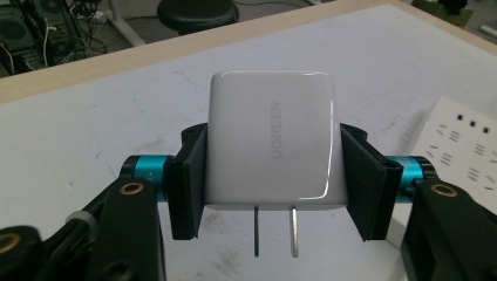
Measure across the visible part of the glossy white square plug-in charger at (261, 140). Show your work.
True size ≈ 4.9 cm
Opposite edges: (208, 140), (340, 140)
Size in the image = 340 − 208 = 132 px
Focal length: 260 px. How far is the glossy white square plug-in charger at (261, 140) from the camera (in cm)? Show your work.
Depth = focal length × true size ÷ size in the image = 260 × 4.9 ÷ 132 = 9.7 cm
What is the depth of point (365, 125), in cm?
31.0
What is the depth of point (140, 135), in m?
0.26
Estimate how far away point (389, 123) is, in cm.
31.9
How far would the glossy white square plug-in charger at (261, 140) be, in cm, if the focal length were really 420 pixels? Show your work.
Depth = focal length × true size ÷ size in the image = 420 × 4.9 ÷ 132 = 15.6 cm
